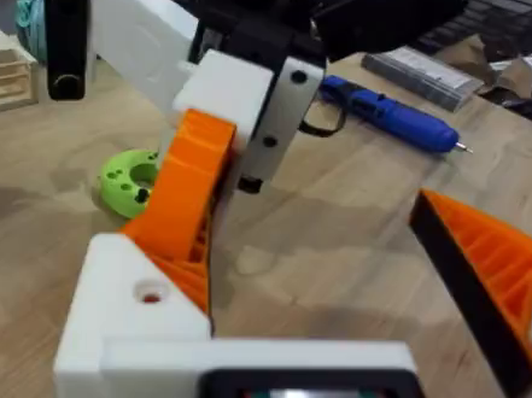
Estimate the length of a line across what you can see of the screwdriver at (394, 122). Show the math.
Real size ≈ 4.1 cm
Endpoints: (390, 133), (402, 105)
Size in the image = √((402 - 390)² + (133 - 105)²) = 30 px
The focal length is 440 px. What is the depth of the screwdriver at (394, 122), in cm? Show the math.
Depth = focal length × real size / size in the image = 440 × 4.1 / 30 = 60.1 cm
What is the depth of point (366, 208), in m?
0.48
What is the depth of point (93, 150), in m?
0.45
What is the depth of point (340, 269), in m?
0.40
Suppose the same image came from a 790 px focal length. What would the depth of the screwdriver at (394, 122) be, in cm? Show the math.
Depth = focal length × real size / size in the image = 790 × 4.1 / 30 = 108.0 cm
